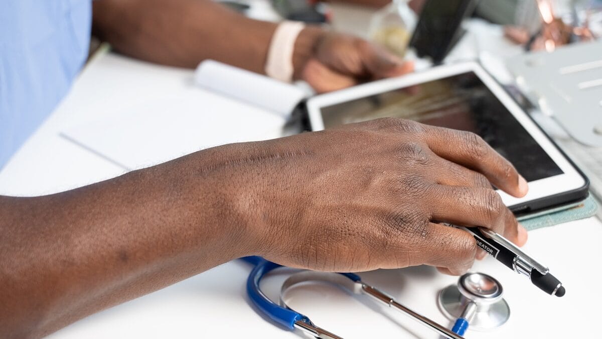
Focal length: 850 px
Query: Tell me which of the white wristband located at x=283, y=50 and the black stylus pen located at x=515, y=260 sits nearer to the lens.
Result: The black stylus pen is closer.
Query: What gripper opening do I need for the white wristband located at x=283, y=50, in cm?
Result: Somewhere near 2.2 centimetres.
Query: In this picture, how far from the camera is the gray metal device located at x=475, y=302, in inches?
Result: Close to 20.4 inches.
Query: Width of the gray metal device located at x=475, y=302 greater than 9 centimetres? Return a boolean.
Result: False
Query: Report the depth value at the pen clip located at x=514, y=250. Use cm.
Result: Maybe 50.1 centimetres.
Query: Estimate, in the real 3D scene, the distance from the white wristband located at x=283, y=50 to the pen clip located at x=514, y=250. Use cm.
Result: About 39.0 centimetres apart.
